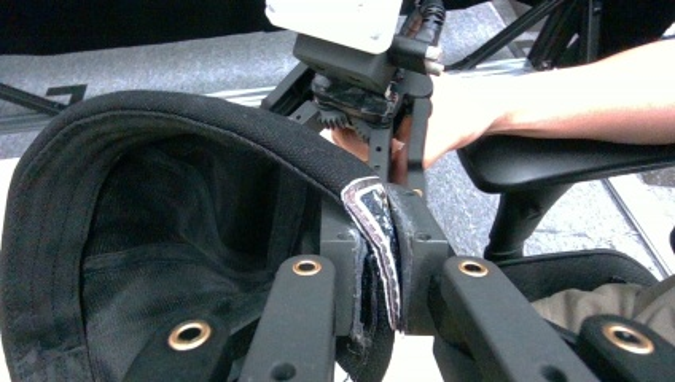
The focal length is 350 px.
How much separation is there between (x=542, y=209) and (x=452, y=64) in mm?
1170

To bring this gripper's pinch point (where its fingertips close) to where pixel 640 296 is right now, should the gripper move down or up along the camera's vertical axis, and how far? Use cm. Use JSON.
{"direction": "down", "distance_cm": 10.9}

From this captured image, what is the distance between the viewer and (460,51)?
58.09 inches

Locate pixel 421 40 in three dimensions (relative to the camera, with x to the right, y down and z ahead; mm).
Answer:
(41, -74, 168)

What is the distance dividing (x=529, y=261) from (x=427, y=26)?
0.426 m

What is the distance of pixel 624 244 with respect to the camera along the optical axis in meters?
1.010

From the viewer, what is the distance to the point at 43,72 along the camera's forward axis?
1429 mm

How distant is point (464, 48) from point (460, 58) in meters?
0.069

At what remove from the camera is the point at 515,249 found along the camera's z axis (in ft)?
1.677

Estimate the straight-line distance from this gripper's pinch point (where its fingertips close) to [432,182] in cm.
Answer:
107.6

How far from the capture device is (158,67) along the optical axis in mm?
1442

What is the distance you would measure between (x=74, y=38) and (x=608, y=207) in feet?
6.138

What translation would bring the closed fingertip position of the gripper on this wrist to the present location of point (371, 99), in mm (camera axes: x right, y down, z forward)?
(9, -57, 72)

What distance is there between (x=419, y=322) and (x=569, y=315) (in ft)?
1.347

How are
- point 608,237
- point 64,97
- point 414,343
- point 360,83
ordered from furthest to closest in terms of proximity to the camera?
1. point 64,97
2. point 608,237
3. point 414,343
4. point 360,83

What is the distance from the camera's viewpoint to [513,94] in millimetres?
269

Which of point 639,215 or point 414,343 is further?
point 639,215

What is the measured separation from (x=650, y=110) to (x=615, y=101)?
0.033 m

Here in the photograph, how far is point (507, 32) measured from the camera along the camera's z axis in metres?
1.259

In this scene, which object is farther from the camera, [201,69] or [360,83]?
[201,69]

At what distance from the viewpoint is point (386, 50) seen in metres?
0.165

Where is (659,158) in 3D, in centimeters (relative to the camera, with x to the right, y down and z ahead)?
(29.3, -3.0, 31.2)

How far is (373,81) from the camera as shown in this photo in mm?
173

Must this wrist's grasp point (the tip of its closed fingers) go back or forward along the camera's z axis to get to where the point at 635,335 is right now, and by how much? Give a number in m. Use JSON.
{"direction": "back", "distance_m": 0.059}

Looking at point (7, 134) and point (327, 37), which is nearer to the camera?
point (327, 37)

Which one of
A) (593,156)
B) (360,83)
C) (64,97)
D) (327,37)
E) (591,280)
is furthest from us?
(64,97)

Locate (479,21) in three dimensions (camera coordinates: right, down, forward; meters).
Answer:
(0.656, -0.784, 1.583)
